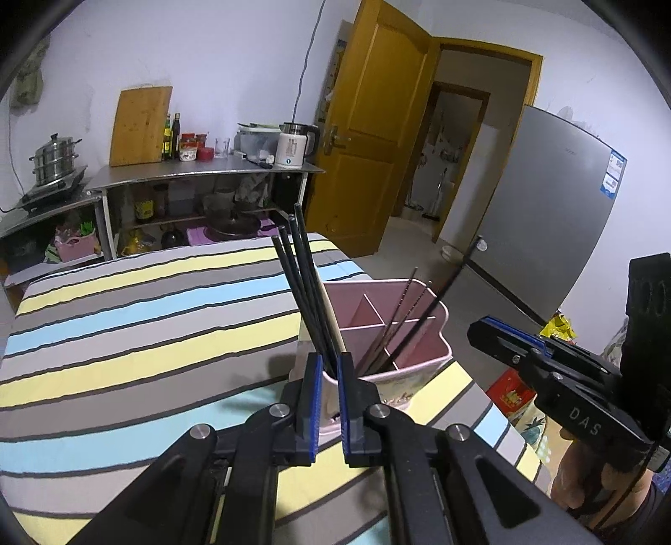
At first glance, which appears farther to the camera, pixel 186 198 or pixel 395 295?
pixel 186 198

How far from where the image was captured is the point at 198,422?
22.9cm

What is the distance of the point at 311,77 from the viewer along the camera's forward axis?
4.067ft

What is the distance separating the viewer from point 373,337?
9.90 inches

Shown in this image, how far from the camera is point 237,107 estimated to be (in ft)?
3.75

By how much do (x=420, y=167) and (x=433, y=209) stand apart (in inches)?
29.71

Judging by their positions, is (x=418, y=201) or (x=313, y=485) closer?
(x=313, y=485)

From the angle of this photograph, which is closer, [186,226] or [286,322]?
[286,322]

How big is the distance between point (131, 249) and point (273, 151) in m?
0.95

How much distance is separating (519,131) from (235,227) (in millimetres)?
1408

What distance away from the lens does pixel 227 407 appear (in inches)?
10.03

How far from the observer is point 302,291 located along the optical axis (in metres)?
0.16

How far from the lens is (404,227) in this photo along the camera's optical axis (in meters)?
3.07

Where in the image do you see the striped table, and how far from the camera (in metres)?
[126,327], 0.289 metres

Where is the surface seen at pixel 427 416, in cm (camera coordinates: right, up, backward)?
(12.7, -16.5, -29.8)

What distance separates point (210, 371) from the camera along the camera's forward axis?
28.4cm

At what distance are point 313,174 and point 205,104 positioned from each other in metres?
0.79

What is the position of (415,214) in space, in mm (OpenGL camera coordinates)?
(1204, 1127, -3454)
